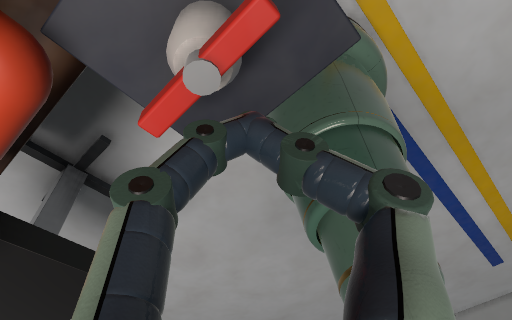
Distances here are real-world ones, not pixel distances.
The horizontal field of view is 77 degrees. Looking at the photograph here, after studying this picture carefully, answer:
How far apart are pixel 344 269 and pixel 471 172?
1.292 m

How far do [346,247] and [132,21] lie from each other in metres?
0.470

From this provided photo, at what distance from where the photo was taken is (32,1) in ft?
0.772

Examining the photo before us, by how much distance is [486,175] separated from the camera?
150.5 centimetres

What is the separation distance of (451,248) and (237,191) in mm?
1368

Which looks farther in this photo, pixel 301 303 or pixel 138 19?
pixel 301 303

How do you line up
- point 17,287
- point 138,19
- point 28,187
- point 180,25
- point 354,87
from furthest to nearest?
point 28,187
point 17,287
point 354,87
point 138,19
point 180,25

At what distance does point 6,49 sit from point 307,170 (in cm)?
17.8

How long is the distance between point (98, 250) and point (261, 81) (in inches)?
7.20

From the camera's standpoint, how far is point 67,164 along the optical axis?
49.12 inches

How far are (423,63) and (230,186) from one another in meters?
0.896

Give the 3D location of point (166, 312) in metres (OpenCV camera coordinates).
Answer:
(-0.598, 1.019, 2.136)

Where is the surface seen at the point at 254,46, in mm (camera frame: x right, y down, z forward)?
(-1, -72, 203)

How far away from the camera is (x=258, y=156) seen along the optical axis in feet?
0.265

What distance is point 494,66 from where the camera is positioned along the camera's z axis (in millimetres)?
1152

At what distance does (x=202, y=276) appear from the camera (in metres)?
1.889

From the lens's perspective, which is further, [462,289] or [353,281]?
[462,289]

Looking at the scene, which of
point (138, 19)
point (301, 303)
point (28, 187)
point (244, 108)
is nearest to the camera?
point (138, 19)

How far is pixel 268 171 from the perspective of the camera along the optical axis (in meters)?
1.396

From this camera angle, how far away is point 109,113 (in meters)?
1.160

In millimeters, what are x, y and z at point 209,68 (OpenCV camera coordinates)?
(-21, -42, 148)

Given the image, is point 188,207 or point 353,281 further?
point 188,207

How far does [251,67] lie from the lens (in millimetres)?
212
